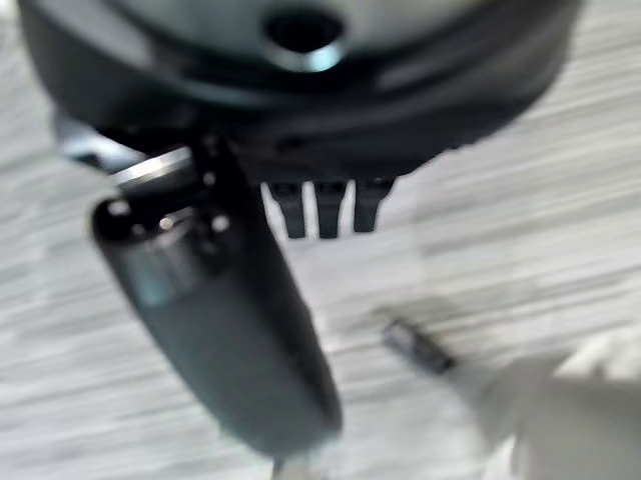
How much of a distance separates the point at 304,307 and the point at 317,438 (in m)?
0.036

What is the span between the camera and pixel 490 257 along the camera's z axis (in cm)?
59.5

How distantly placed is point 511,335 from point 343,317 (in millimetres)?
323

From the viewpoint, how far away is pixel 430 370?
22.48 inches

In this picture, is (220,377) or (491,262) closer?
(220,377)

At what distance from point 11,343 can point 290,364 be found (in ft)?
3.721

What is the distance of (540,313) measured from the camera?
0.576 meters

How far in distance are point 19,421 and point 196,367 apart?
3.791 feet

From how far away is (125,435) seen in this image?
2.355 ft

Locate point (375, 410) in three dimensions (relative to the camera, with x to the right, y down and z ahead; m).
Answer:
(0.112, 0.324, 0.612)

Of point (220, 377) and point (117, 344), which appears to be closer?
point (220, 377)

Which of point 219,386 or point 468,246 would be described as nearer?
point 219,386

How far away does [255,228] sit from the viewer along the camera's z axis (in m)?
0.061

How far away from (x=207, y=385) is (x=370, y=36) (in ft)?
0.235

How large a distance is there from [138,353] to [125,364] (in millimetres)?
46

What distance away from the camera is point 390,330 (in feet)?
1.977

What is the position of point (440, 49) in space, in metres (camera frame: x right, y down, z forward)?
(0.017, -0.029, 0.043)

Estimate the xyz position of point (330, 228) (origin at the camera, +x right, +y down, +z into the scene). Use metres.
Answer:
(0.005, -0.012, 0.162)

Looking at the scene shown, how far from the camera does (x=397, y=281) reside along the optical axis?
2.038 feet

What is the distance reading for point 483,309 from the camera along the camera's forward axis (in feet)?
1.935

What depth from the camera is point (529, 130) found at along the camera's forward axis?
0.594m
